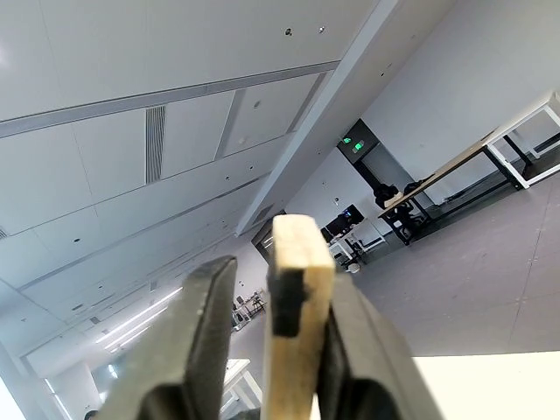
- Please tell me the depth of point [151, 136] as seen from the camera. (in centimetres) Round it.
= 186
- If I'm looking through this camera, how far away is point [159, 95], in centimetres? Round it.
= 164
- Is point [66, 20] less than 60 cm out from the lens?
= No
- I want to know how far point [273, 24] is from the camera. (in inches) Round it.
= 67
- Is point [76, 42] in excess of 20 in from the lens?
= Yes
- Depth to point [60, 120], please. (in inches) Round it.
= 55
